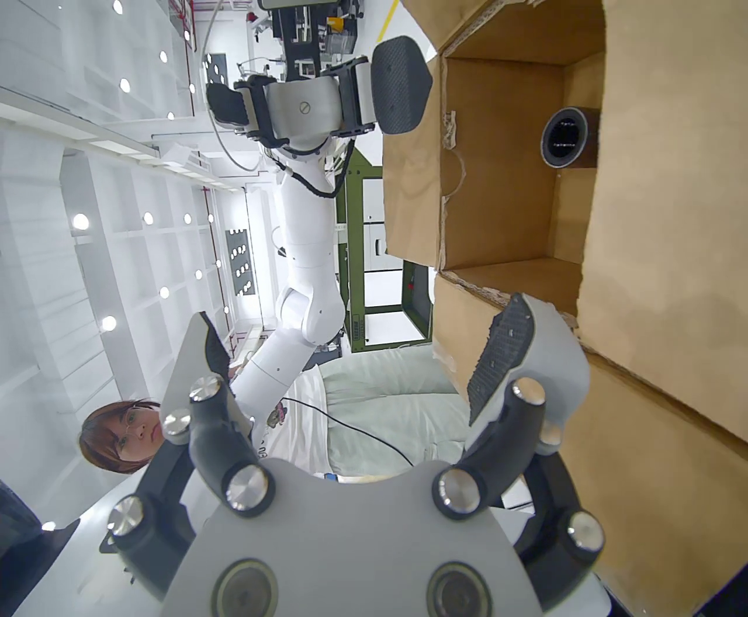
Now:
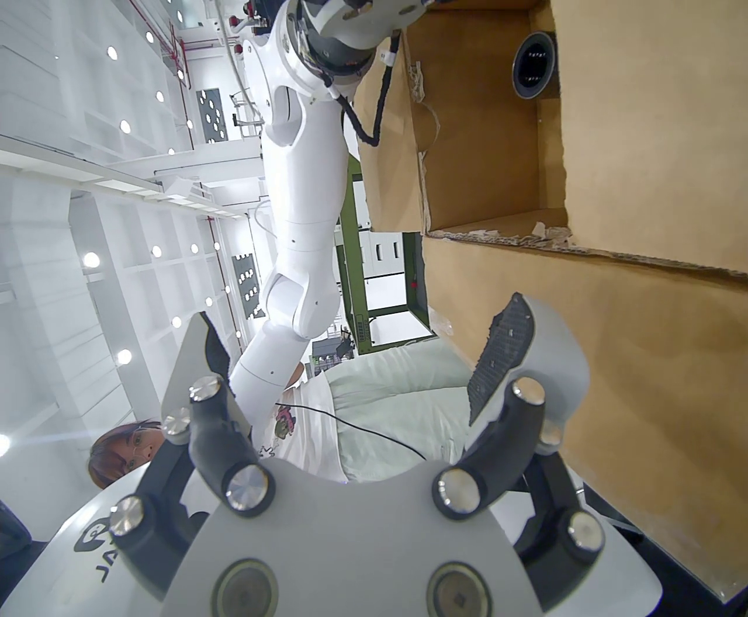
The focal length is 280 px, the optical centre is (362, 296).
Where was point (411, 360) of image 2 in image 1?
[404, 363]
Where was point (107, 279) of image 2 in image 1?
[96, 243]
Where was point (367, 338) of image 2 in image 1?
[362, 336]
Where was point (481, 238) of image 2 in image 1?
[495, 298]
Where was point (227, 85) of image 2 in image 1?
[235, 51]
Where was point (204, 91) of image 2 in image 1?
[210, 55]
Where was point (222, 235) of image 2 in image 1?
[217, 207]
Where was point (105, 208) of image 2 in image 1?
[98, 169]
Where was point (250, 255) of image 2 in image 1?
[244, 230]
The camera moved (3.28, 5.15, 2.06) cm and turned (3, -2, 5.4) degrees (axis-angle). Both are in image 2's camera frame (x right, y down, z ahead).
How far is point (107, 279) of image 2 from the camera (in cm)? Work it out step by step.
In image 1: (96, 243)
Lens distortion: too large to triangulate
Depth ~ 445.0 cm
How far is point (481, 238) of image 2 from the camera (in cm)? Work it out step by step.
In image 1: (495, 298)
Lens distortion: small
With the camera's turn undone = (495, 298) rotated by (-3, 2, -5.4) degrees = (508, 300)
Shift in y = 300 - 238 = 62 px
Pixels from centre = 300 - 296 = 4 px
Depth = (focal length * move down - pixels from centre * move ahead) / shift = (280 * 5.15 - 4 * 2.06) / 62 = (1442 - 8.24) / 62 = 1433.76 / 62 = 23.1 cm
